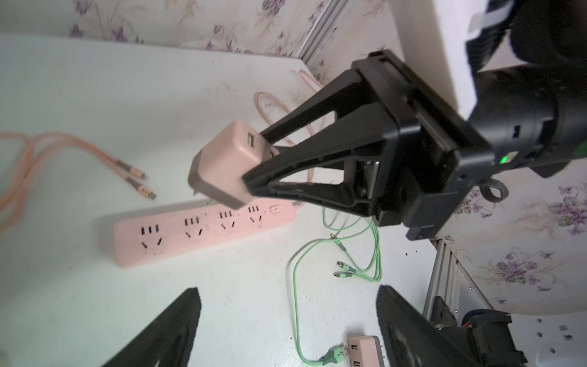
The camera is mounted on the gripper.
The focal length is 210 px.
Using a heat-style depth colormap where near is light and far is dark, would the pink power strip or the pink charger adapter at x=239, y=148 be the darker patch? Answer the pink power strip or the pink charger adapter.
the pink power strip
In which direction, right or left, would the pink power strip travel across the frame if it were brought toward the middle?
right
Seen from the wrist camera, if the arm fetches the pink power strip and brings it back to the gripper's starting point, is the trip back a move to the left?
no
